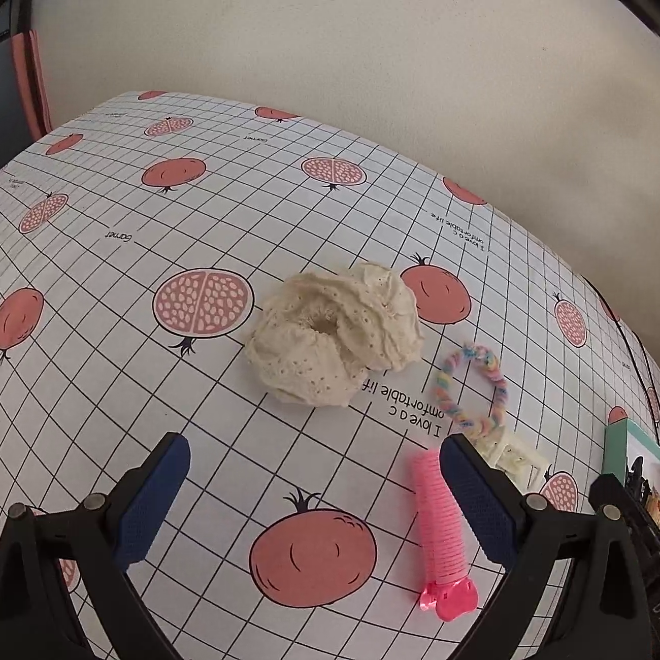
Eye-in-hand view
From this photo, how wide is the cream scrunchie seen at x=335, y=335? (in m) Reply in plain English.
The physical width of the cream scrunchie seen at x=335, y=335 comes out to 0.078 m.
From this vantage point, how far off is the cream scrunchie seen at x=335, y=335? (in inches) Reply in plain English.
The camera sees the cream scrunchie seen at x=335, y=335 at a depth of 6.8 in.
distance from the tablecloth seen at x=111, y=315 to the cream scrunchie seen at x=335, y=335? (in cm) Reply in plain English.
The direct distance between the tablecloth seen at x=111, y=315 and the cream scrunchie seen at x=335, y=335 works out to 15.9 cm.
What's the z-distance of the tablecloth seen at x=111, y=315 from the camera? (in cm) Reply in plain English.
The z-distance from the camera to the tablecloth seen at x=111, y=315 is 19.0 cm.
